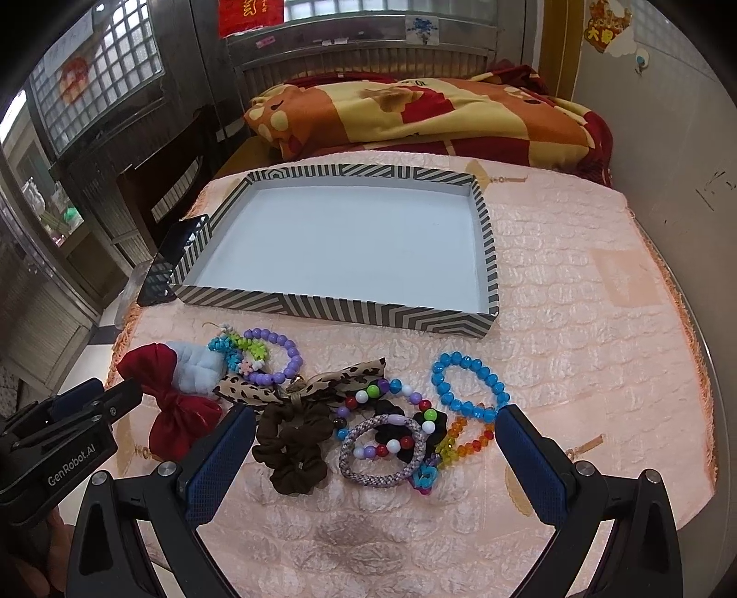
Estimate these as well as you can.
- What is the depth value of the spot at x=223, y=232?
Options: 86 cm | 32 cm | 140 cm | 53 cm
- 32 cm
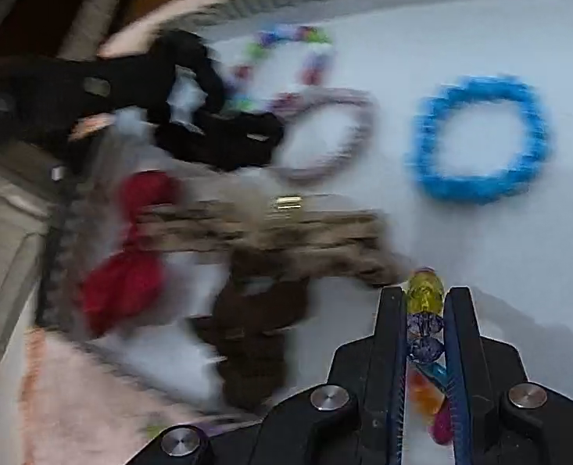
- What is the depth value of the spot at x=288, y=306?
Options: 42 cm | 20 cm | 87 cm | 10 cm
- 20 cm
